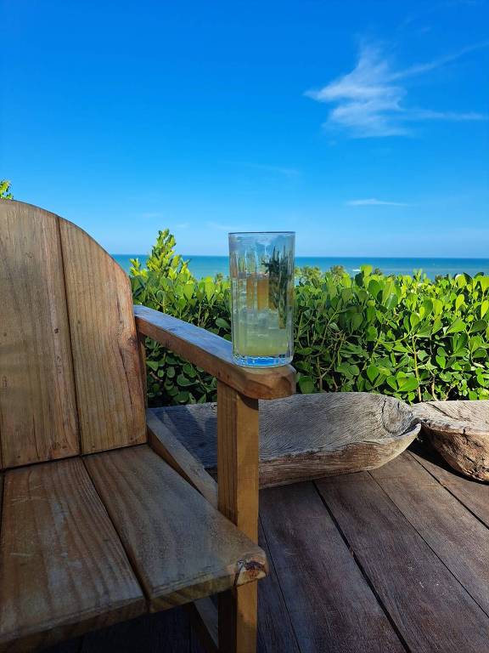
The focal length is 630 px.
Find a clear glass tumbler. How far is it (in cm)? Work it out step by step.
Pixel: (261, 298)
Edges: (261, 233), (261, 366)
Apparent size = 366 − 233 = 133 px
Actual size ≈ 16.0 cm
Depth = focal length × actual size ÷ apparent size = 630 × 16.0 ÷ 133 = 75.8 cm
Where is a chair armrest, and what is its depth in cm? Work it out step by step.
Pixel: (214, 355)
Edges: (134, 313), (289, 394)
Apparent size = √((289 − 134)² + (394 − 313)²) = 175 px
Actual size ≈ 22.6 cm
Depth = focal length × actual size ÷ apparent size = 630 × 22.6 ÷ 175 = 81.4 cm
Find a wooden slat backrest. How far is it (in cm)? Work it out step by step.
Pixel: (102, 344)
Edges: (80, 229), (117, 446)
Apparent size = √((117 − 80)² + (446 − 229)²) = 220 px
Actual size ≈ 35.4 cm
Depth = focal length × actual size ÷ apparent size = 630 × 35.4 ÷ 220 = 101.4 cm
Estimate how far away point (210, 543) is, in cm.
74.5
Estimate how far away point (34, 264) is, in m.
0.984
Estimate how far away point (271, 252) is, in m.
0.752
